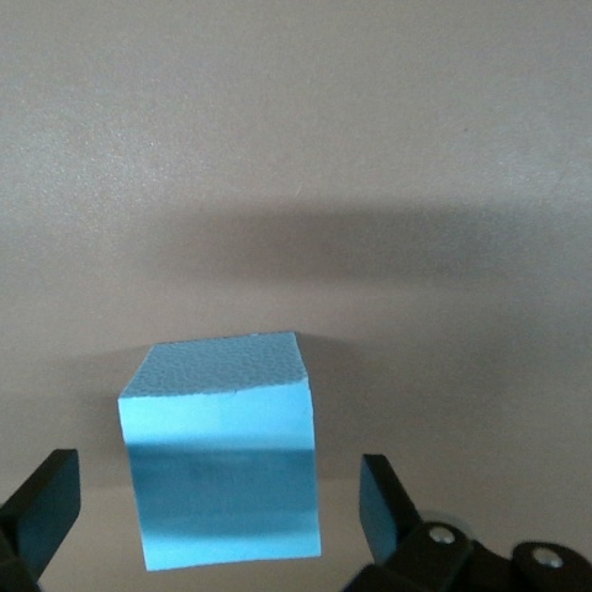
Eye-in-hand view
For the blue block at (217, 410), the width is 0.052 m.
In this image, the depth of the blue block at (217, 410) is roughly 0.133 m.
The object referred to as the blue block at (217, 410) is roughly 0.078 m long.
